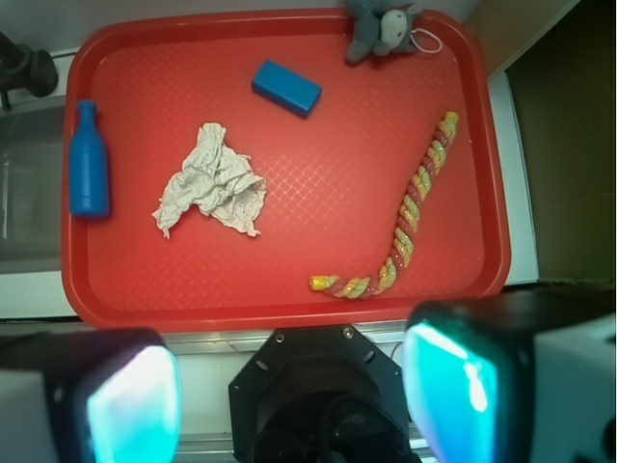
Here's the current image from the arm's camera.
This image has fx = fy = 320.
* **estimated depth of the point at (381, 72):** 31.4 cm
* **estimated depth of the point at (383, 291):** 28.8 cm
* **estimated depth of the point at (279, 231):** 29.8 cm
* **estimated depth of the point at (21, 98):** 30.8 cm
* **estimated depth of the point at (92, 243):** 29.2 cm
